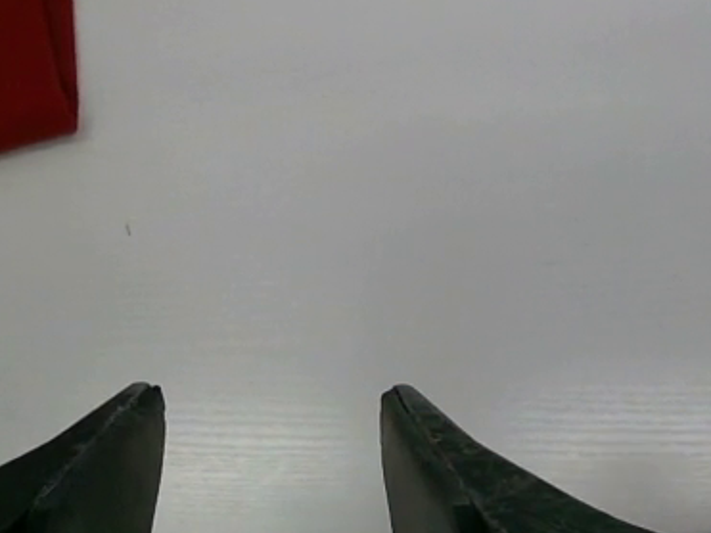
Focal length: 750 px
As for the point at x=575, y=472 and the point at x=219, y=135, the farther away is the point at x=219, y=135.
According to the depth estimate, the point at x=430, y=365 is 356 millimeters from the camera.
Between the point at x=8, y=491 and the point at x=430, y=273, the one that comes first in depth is the point at x=8, y=491.
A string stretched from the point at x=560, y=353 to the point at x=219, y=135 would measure 203 millimeters.
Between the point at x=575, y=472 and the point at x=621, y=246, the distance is 112 millimeters.
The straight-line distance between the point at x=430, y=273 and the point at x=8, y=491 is 297 millimeters.
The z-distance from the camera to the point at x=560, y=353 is 358 millimeters.
